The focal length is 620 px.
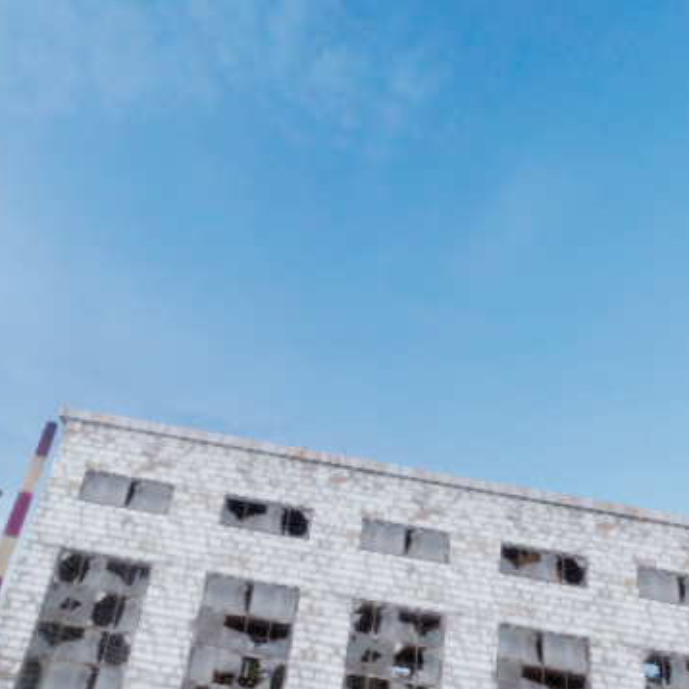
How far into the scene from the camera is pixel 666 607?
750 inches

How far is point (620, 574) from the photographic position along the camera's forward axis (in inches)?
765

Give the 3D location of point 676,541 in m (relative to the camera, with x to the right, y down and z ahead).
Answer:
(10.97, 6.80, 20.30)

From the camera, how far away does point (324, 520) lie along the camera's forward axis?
19117 millimetres

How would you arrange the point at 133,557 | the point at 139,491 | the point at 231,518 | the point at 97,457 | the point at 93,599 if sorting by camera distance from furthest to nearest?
1. the point at 231,518
2. the point at 139,491
3. the point at 93,599
4. the point at 97,457
5. the point at 133,557

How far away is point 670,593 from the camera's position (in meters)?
28.8

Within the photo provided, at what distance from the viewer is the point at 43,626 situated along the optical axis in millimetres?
19080

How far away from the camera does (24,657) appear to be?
52.3ft

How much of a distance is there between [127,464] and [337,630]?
8.43 metres

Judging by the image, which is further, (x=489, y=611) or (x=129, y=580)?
(x=129, y=580)

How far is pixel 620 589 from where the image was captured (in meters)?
19.2

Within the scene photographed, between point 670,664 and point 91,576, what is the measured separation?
110ft

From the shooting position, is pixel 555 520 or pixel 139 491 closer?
pixel 555 520

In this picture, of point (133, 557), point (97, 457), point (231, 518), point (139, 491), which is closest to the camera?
point (133, 557)

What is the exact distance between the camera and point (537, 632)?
718 inches

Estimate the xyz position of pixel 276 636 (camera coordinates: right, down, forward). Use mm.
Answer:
(-3857, 16618, 32429)

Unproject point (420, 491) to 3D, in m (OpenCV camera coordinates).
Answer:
(2.48, 5.12, 20.06)

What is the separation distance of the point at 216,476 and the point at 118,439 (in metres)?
3.49

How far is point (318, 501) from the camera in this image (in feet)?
63.7

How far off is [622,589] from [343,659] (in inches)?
363

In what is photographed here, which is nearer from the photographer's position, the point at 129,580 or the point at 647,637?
the point at 647,637

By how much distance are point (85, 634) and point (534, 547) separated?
18.2m

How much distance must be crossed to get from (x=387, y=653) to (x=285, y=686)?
1858cm
